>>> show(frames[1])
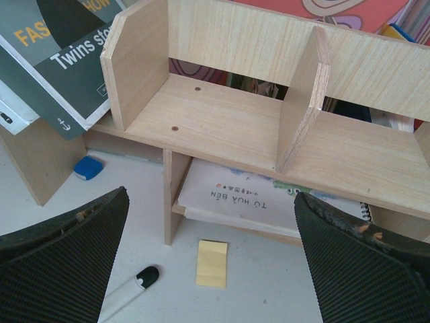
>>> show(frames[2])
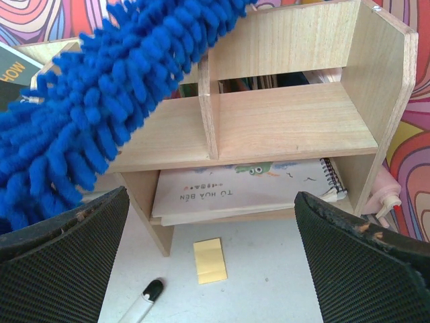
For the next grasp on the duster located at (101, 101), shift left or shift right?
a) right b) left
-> b)
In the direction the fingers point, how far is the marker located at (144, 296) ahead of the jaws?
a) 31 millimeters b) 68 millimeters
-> a)
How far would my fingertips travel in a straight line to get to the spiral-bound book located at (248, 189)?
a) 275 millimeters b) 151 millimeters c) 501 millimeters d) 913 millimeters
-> a)
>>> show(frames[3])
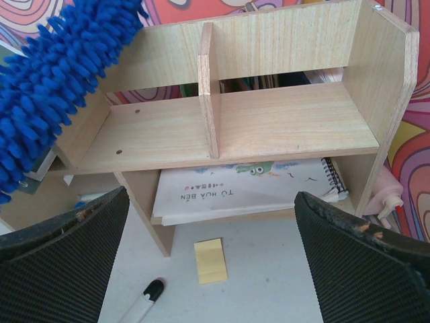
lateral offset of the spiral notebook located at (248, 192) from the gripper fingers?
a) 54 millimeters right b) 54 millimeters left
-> a)
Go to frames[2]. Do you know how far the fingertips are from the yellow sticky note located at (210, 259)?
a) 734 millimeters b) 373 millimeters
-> b)
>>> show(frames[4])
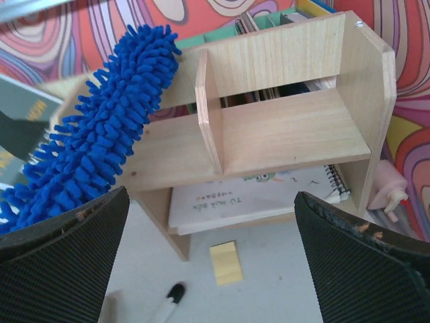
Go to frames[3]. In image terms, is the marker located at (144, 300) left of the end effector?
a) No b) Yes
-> b)
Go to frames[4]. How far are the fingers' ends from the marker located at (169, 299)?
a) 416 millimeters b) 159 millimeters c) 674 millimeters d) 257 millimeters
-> a)
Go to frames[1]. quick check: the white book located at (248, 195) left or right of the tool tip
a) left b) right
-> b)
